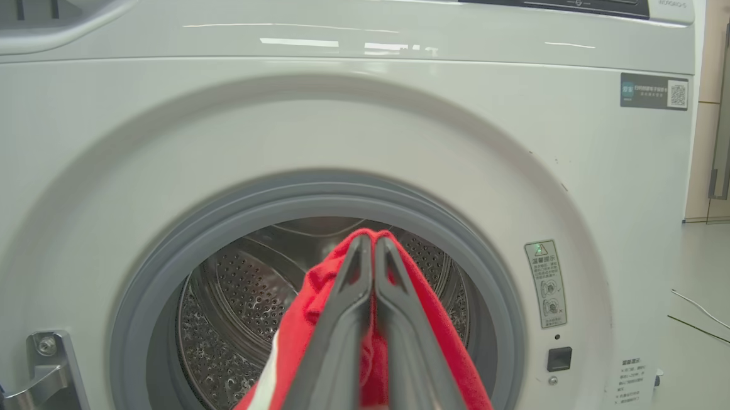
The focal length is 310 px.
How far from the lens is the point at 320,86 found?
181mm

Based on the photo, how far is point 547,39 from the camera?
0.185 m

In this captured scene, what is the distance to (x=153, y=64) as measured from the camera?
0.170m

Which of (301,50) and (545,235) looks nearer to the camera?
(301,50)

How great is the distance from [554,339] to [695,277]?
1.833m

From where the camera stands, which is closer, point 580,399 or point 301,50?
point 301,50

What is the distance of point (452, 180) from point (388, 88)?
0.076 metres

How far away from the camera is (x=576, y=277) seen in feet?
0.762

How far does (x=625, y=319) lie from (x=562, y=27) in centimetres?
22.3

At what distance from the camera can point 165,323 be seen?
0.743 feet

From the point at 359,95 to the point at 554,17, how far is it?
137 millimetres

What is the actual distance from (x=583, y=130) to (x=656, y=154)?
2.60 inches

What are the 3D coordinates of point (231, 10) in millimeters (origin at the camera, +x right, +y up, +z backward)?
(-75, 109, -167)

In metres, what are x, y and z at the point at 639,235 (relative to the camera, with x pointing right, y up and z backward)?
(0.205, -0.023, -0.216)

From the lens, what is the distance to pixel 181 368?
28.1 cm

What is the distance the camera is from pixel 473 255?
21.7 cm

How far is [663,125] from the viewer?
8.00 inches

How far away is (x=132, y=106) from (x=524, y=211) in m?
0.260

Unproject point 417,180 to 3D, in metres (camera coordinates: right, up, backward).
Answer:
(0.036, 0.016, -0.206)

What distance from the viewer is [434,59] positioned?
0.181 m
